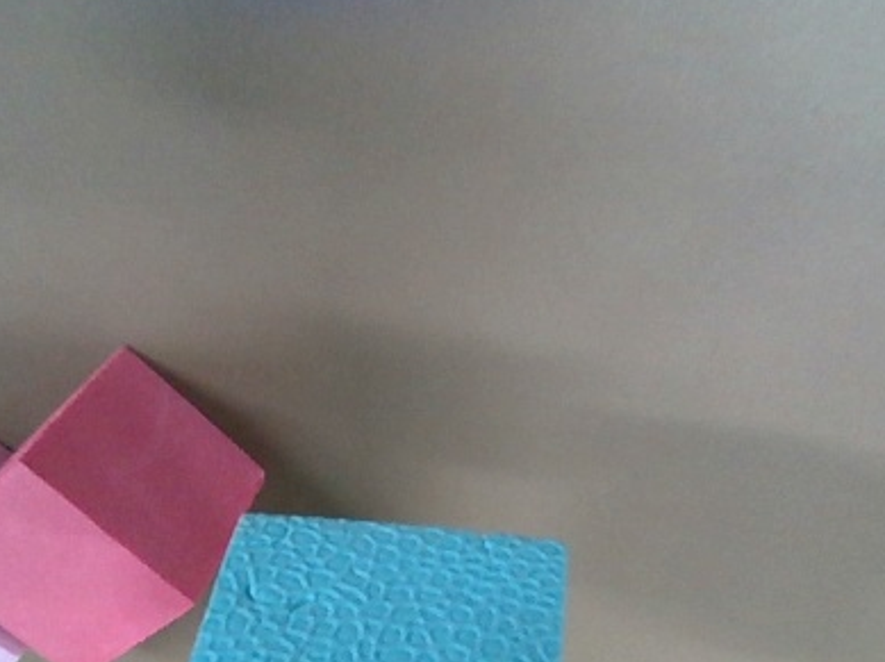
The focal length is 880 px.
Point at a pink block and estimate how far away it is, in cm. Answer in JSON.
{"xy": [96, 533], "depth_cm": 22.4}
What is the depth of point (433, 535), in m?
0.15
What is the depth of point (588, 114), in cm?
20.3
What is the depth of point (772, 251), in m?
0.21
